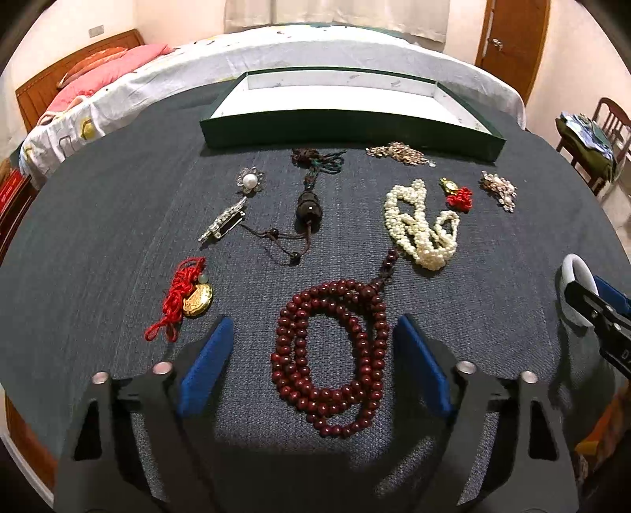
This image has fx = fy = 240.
Depth of the pearl flower brooch at column 249, row 180 from the viewer?
Answer: 16.5 centimeters
What's the distance from my viewpoint to the crystal brooch at column 499, row 189?
Answer: 17.3 centimeters
hey which is further back, the small red knot charm at column 459, row 195 or pixel column 136, row 351
Answer: the small red knot charm at column 459, row 195
Please report the distance between the lens and pixel column 262, row 81.
Answer: 31.5 centimeters
Please tell me the depth of the rhinestone clip at column 223, row 219 as seen from the camera.
Answer: 14.7 centimeters
Determine whether pixel column 354, row 199 is located at a distance greater than 40 centimeters from the camera. Reply YES or NO.
Answer: NO
